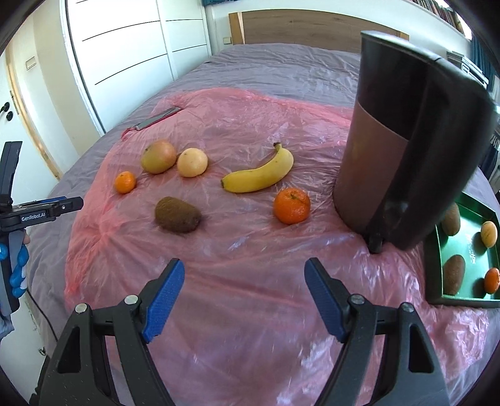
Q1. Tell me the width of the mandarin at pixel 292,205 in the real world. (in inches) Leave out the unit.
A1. 1.9

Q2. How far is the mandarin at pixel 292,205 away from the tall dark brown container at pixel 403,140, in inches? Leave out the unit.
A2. 5.9

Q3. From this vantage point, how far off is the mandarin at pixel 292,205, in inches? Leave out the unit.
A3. 9.1

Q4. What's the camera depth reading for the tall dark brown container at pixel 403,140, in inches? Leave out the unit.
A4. 4.4

